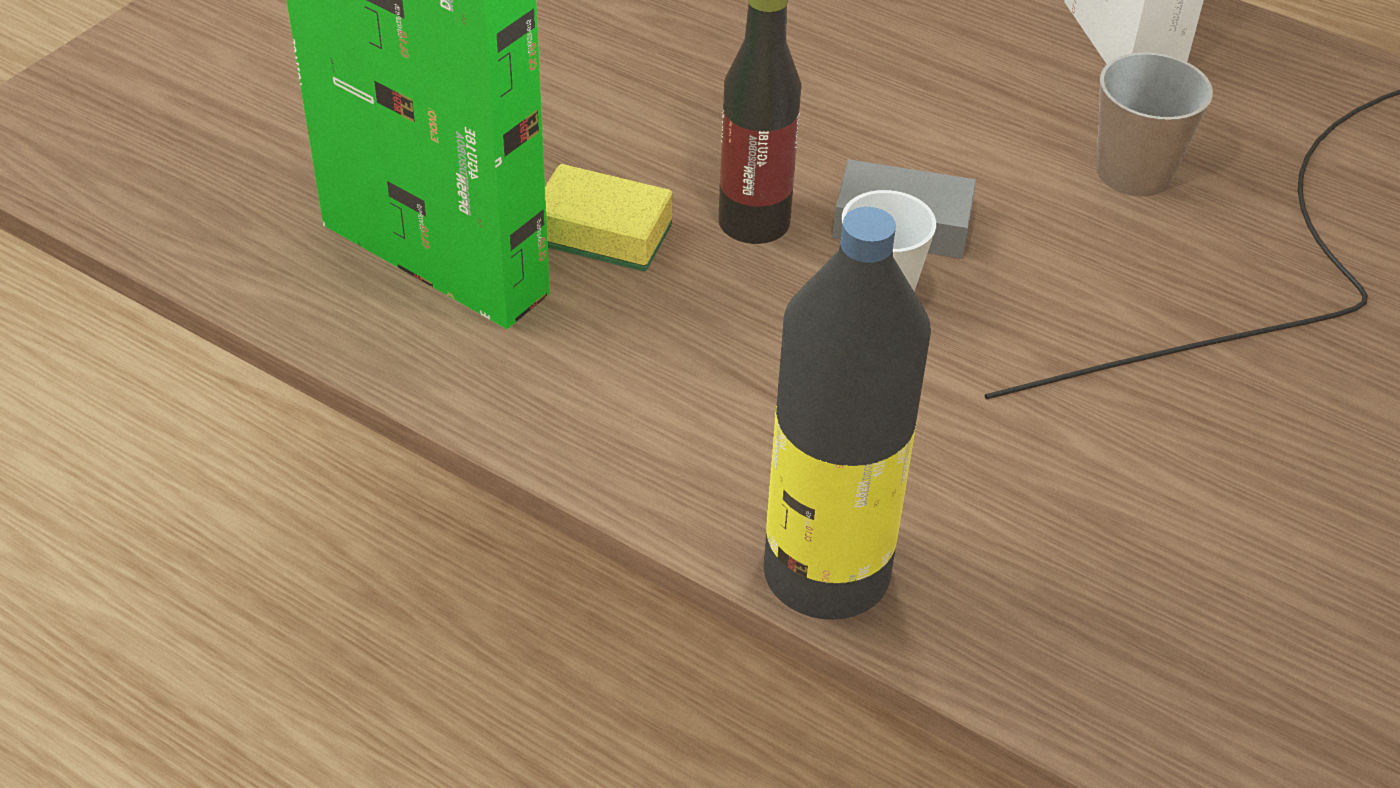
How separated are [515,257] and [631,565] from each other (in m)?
0.26

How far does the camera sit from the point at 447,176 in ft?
4.34

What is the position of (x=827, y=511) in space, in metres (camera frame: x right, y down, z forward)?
(0.080, 0.074, 1.132)

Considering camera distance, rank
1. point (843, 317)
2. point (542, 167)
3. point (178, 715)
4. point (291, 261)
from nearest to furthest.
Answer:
point (843, 317) → point (542, 167) → point (291, 261) → point (178, 715)

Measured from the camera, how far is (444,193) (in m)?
1.34

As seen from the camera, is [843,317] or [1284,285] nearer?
[843,317]

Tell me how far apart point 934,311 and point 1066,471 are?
0.18 metres

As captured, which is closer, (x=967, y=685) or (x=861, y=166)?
(x=967, y=685)

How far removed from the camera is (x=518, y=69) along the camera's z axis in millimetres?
1249

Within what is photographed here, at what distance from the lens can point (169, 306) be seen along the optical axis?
1420mm

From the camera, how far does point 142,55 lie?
5.354 feet

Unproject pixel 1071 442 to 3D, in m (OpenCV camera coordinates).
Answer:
(0.274, 0.036, 1.329)

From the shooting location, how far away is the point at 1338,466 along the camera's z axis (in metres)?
1.32

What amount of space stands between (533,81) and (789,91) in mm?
215

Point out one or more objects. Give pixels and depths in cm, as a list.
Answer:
- sponge (606, 217): 143.6 cm

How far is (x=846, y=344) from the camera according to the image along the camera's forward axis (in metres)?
1.04

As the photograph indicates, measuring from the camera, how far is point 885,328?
3.402ft

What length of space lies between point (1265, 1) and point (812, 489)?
2140 millimetres
